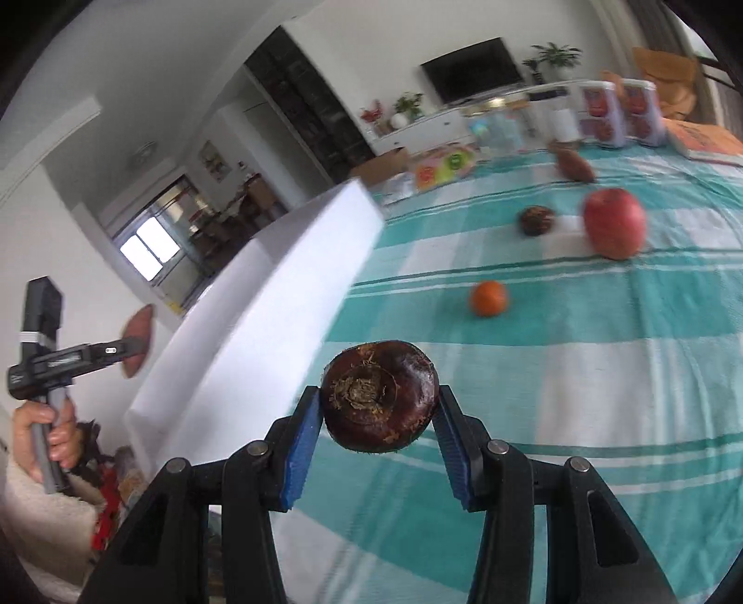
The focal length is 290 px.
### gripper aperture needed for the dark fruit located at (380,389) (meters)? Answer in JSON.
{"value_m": 0.045}

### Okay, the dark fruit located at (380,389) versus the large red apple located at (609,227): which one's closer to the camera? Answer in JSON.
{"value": "dark fruit"}

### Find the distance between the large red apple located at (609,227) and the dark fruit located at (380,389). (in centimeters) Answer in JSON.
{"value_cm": 21.4}

